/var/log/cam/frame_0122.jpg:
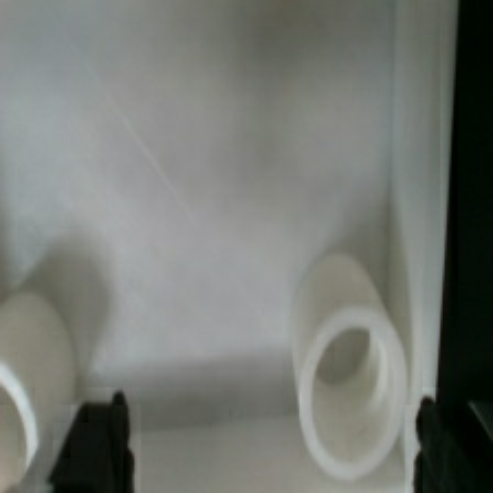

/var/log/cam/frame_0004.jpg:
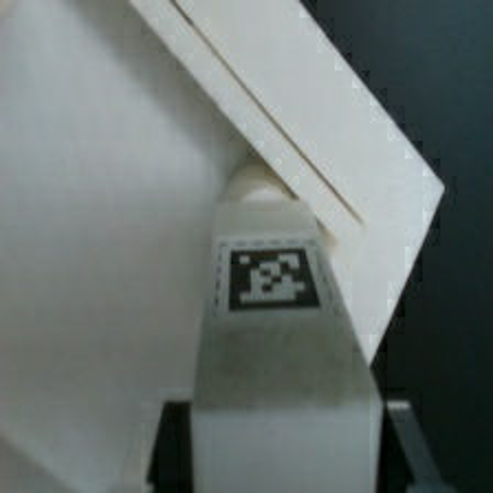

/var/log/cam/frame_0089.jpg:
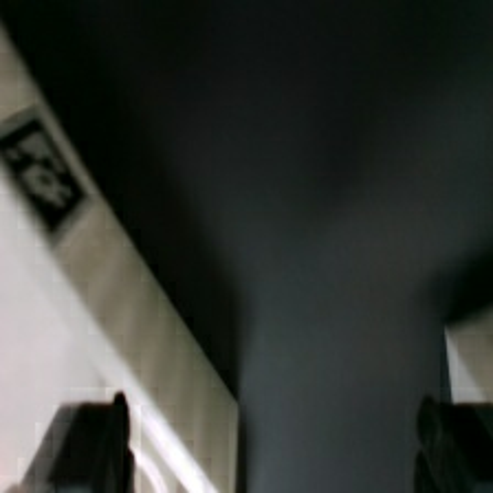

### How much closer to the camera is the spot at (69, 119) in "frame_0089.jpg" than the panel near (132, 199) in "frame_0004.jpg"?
2.7 centimetres

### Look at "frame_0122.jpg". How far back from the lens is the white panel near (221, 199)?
12.1 centimetres

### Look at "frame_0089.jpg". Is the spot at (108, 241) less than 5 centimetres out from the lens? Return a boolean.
false

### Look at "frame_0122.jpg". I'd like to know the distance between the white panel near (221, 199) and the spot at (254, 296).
2.4 centimetres

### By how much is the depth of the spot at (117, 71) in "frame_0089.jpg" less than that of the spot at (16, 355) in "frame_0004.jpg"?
3.9 centimetres

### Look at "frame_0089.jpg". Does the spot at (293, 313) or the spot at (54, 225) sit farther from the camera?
the spot at (293, 313)

